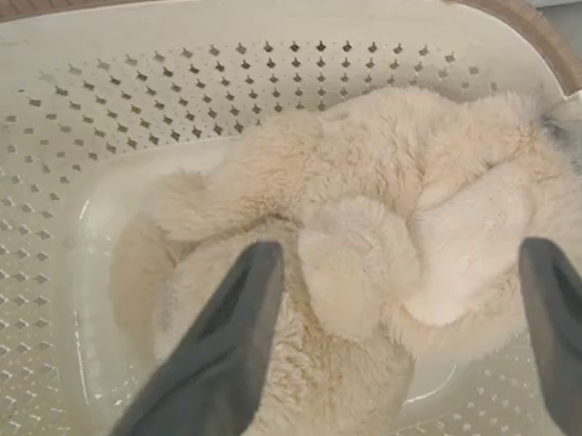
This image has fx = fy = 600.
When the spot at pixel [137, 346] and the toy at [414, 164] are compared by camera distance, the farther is the spot at pixel [137, 346].
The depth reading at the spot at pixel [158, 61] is 11.6 in.
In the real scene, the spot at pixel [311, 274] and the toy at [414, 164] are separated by 2.5 in, point to point.
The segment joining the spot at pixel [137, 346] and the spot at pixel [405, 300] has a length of 7.5 in.
